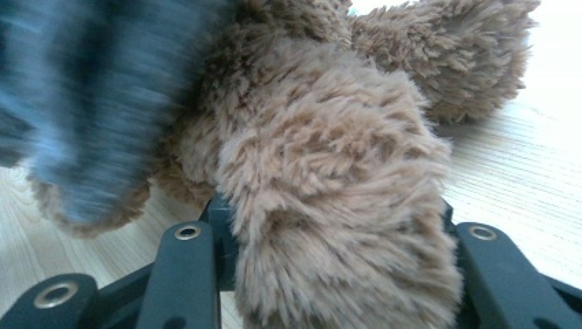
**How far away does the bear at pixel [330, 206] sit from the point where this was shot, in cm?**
6.5 cm

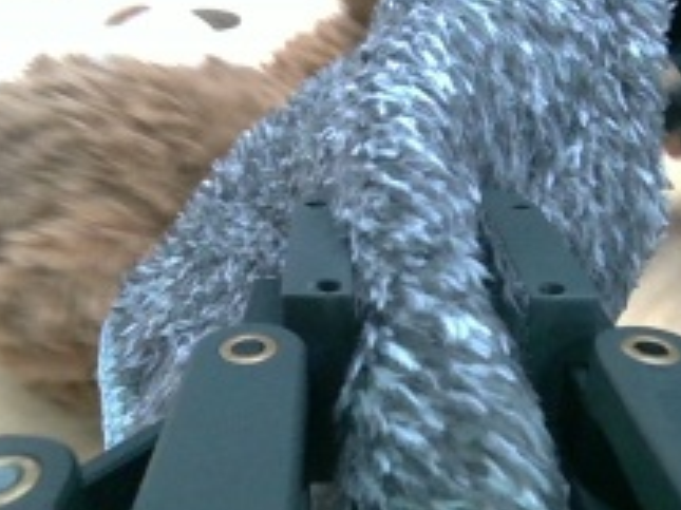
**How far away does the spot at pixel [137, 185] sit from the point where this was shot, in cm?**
23.7 cm

